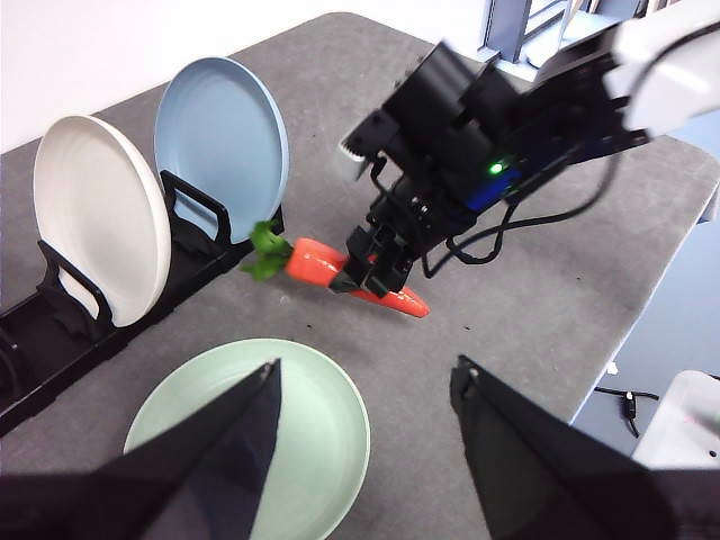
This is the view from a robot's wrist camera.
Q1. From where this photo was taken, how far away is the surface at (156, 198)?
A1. Around 43.6 centimetres.

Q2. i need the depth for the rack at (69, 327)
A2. Around 50.7 centimetres.

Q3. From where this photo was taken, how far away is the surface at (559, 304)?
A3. Around 56.9 centimetres.

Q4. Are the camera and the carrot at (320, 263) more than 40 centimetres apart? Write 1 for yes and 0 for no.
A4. 1

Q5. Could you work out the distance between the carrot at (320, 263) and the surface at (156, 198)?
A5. Around 16.0 centimetres.

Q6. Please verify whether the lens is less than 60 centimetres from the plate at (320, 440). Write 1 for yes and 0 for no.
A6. 1

